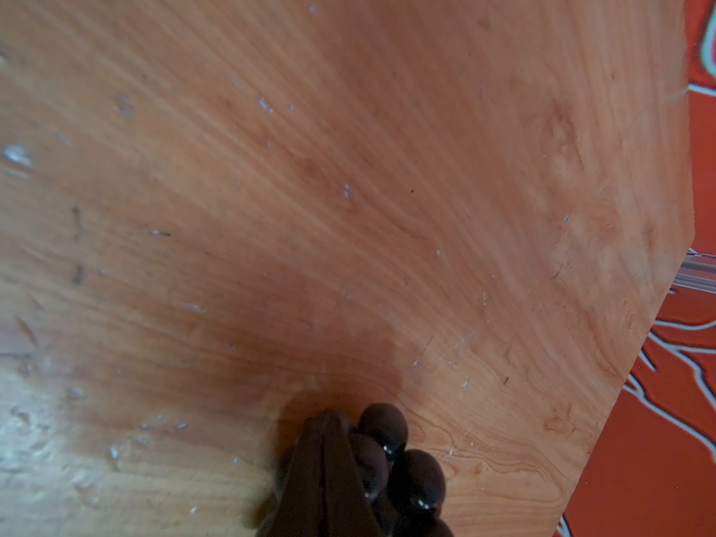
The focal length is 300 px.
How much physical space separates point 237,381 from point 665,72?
346 mm

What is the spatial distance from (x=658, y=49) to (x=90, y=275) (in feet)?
1.14

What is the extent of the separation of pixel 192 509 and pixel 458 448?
0.519 feet

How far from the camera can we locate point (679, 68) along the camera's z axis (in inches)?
10.27

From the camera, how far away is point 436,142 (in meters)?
0.12

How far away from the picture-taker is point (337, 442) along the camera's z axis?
8.1cm

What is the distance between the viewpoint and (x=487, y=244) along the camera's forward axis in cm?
16.3

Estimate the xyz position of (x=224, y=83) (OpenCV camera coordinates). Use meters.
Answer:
(-0.035, -0.046, 0.074)

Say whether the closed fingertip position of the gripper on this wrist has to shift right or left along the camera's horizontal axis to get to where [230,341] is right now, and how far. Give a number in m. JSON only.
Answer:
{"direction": "left", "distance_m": 0.028}

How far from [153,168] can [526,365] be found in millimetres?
250

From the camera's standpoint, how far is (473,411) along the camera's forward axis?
0.20 metres

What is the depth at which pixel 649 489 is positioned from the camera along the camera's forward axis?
1.385 feet

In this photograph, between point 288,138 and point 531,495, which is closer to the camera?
point 288,138

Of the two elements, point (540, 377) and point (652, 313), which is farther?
point (652, 313)

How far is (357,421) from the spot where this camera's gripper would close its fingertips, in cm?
4.6

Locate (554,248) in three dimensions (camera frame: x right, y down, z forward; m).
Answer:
(0.125, -0.013, 0.211)

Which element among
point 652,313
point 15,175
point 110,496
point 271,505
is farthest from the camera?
point 652,313

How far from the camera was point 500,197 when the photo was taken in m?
0.16

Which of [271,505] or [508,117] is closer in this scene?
[271,505]

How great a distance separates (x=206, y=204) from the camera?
0.08 meters

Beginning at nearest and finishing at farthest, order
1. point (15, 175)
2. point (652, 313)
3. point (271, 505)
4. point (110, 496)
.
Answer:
point (15, 175), point (110, 496), point (271, 505), point (652, 313)

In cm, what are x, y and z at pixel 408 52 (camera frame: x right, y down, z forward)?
(1.7, -7.1, 10.6)

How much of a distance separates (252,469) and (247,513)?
0.02m

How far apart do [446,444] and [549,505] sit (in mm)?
255

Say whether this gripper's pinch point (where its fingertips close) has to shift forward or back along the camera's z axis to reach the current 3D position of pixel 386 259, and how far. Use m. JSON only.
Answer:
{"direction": "forward", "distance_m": 0.028}

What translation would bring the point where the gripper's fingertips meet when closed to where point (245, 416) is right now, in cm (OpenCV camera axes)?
(-2.7, 0.1, 0.7)

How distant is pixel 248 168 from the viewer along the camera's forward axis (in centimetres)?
8.3
